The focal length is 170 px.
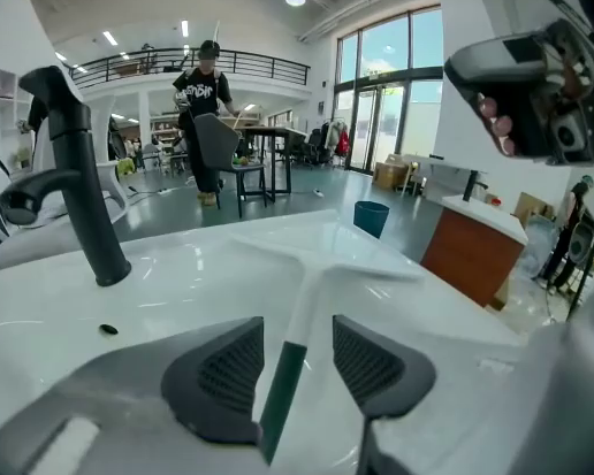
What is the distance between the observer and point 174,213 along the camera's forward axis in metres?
1.421

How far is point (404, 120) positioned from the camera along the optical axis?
2.930 m

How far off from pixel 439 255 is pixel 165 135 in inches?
264.77

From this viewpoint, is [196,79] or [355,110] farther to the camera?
[355,110]

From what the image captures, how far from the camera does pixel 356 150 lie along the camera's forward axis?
4.333 meters

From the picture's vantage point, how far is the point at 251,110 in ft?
16.836

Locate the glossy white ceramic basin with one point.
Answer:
[151, 275]

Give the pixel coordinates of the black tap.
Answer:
(76, 182)

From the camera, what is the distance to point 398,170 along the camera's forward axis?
2.872 meters

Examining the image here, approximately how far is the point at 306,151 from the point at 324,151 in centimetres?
57.5

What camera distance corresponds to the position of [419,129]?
2.769 meters

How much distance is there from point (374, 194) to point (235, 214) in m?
2.100

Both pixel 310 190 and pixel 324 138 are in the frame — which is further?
pixel 324 138

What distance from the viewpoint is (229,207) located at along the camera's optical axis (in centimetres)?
159.1

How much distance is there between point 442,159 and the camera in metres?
2.089

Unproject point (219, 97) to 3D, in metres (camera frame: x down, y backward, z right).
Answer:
(-1.365, -1.310, -0.756)

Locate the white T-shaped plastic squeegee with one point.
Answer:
(311, 275)

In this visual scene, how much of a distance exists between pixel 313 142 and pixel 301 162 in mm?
746

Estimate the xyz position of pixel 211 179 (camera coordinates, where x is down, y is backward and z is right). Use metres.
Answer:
(-0.571, -1.572, -0.857)

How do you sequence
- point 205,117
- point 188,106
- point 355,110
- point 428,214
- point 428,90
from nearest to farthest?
point 205,117 < point 188,106 < point 428,214 < point 428,90 < point 355,110
